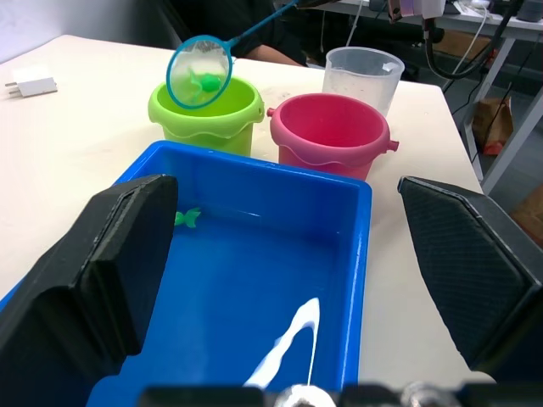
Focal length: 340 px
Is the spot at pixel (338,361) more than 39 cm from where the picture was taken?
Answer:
No
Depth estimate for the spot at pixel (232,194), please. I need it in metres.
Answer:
0.290 m
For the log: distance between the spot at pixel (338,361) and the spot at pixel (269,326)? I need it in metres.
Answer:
0.077 m
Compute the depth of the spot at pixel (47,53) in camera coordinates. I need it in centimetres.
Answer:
64.7 cm
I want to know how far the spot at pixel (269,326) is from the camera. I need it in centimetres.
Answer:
22.8 cm
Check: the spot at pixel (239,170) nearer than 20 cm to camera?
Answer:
No
